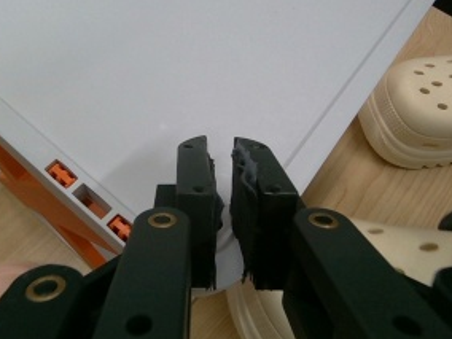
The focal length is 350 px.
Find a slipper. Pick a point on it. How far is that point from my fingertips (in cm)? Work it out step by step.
Where the fingertips would meet: at (217, 168), depth: about 11.2 cm
Slipper: at (440, 115), depth: about 28.4 cm
Ahead = object depth - fingertip depth = 28.4 - 11.2 = 17.2 cm
Right of the fingertips: about 20.0 cm
Down from the fingertips: about -4.1 cm
Distance = sqrt(ahead^2 + right^2 + down^2) = sqrt(17.2^2 + 20.0^2 + (-4.1)^2) = 26.7 cm
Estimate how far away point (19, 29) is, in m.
0.12
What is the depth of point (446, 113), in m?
0.28
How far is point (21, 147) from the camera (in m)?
0.10
